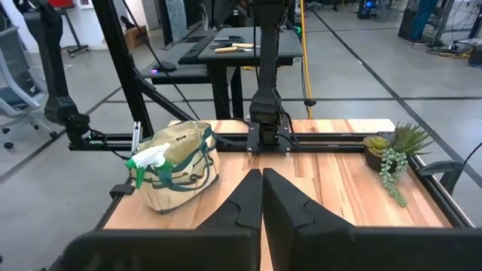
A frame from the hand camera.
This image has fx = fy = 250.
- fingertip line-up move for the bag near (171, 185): 13.9 centimeters to the left / 19.3 centimeters down
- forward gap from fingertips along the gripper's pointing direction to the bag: 30.5 centimeters
